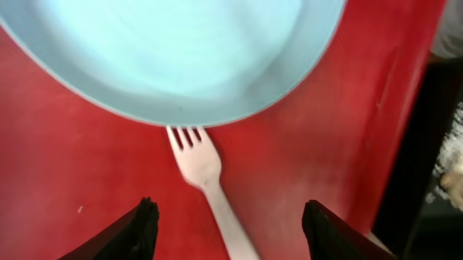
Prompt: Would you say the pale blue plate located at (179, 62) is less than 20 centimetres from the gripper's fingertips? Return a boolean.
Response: true

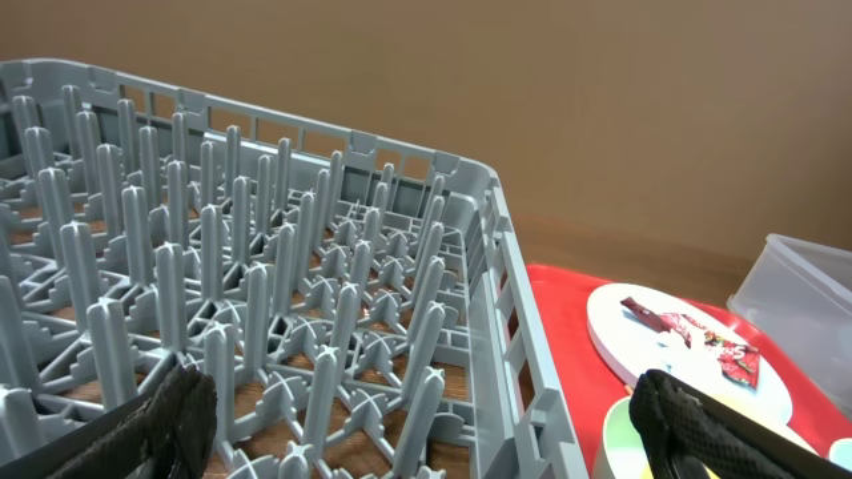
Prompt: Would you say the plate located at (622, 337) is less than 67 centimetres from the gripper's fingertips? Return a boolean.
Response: true

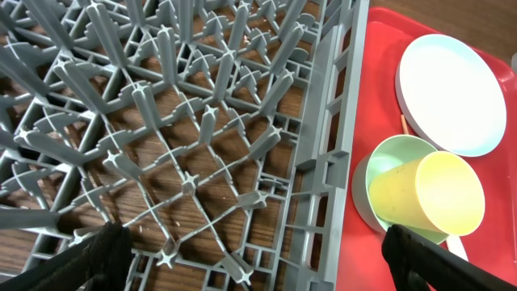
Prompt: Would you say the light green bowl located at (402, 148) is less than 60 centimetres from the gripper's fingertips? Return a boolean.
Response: true

